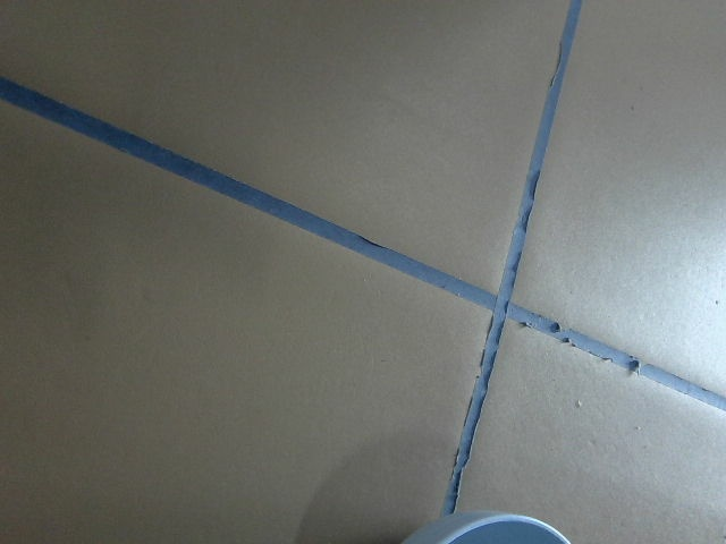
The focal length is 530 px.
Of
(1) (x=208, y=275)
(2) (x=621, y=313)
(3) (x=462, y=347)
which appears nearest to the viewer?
(1) (x=208, y=275)

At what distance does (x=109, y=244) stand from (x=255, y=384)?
0.325 feet

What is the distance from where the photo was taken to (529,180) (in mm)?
354

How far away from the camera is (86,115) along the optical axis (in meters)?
0.25

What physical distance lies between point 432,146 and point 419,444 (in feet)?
0.59

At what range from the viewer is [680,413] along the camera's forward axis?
39.4cm

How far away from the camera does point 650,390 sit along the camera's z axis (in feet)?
1.26

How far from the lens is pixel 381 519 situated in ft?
0.96

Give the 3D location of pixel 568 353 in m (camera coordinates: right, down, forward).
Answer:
(0.138, 0.053, 0.356)

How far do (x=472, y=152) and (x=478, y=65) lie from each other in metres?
0.06

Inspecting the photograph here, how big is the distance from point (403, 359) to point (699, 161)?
1.016 ft

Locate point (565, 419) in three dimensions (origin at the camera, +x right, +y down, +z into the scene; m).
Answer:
(0.134, 0.096, 0.351)

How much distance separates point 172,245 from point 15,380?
0.09 meters

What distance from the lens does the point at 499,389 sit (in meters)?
0.33

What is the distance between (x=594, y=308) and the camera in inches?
14.50

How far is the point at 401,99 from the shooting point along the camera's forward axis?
32.0 cm

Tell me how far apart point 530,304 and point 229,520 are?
221 mm

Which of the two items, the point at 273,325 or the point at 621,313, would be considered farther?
the point at 621,313

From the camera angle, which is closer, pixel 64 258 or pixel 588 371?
pixel 64 258

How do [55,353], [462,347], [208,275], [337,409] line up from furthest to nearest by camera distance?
[462,347] > [337,409] > [208,275] > [55,353]

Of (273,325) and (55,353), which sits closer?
(55,353)

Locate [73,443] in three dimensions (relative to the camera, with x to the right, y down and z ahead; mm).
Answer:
(-131, 76, 238)

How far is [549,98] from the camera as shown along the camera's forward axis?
1.203ft
